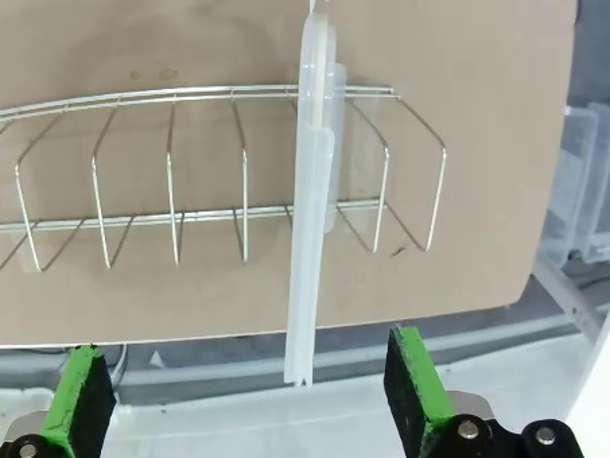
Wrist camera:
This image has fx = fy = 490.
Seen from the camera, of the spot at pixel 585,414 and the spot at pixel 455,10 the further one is the spot at pixel 585,414.
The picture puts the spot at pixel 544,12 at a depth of 0.32 m.
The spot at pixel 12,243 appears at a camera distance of 0.33 m.
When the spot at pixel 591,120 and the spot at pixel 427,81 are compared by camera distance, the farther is the spot at pixel 591,120.
